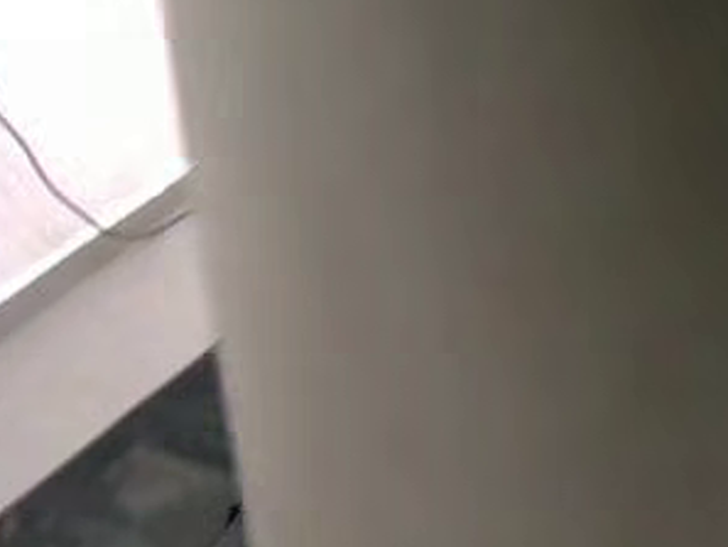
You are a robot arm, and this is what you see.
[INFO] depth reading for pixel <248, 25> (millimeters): 45
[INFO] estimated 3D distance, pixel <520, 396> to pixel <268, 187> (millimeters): 15
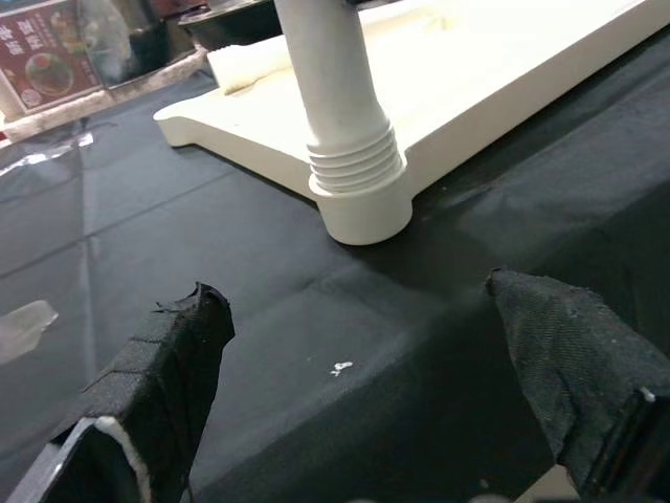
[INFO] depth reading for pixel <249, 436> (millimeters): 156
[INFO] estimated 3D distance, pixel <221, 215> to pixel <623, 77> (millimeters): 300
